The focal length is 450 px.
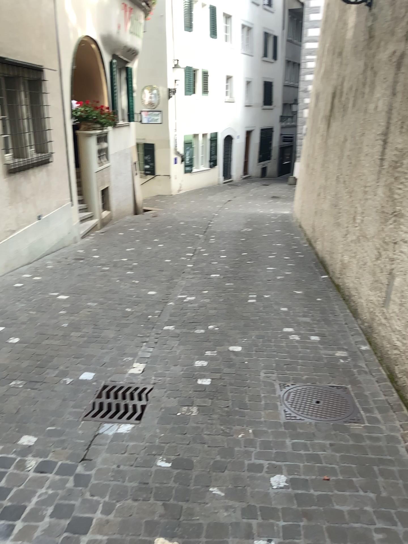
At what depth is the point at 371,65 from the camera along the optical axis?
4254 millimetres

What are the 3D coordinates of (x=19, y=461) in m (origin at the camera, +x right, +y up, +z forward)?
(-0.97, -1.02, 2.37)

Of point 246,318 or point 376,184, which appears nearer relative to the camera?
point 376,184

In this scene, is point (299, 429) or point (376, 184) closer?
point (299, 429)

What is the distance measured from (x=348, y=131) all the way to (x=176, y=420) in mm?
3638

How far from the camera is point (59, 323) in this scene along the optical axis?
437 centimetres

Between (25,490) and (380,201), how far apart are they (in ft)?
10.4

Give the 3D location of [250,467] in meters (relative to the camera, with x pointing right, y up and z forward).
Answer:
(0.25, -1.05, 2.35)

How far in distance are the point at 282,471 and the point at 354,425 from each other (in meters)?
0.69

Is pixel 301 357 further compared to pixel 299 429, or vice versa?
pixel 301 357

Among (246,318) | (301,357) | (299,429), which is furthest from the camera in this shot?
(246,318)

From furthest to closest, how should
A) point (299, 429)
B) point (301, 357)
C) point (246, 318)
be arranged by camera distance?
point (246, 318)
point (301, 357)
point (299, 429)

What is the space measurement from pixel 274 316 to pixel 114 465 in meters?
2.62

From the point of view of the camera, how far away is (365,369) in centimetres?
346

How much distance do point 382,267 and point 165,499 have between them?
2.38 m

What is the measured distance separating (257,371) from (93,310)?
6.79ft

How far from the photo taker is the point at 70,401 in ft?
9.80

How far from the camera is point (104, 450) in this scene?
249 centimetres

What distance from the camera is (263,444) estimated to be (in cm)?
256

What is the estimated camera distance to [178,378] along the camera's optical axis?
3.36 m

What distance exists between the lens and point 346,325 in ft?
14.3

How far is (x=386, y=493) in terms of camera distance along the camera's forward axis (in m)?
2.16

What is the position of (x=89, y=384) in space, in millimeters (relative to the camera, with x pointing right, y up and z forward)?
(-816, -849, 3236)
